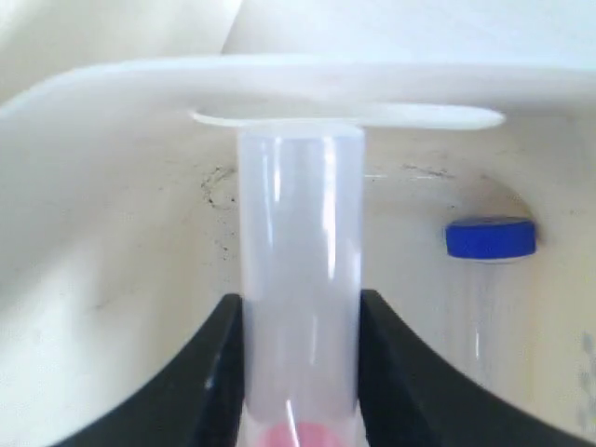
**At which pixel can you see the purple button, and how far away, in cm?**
No purple button in view.

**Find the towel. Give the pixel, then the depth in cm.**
Not found.

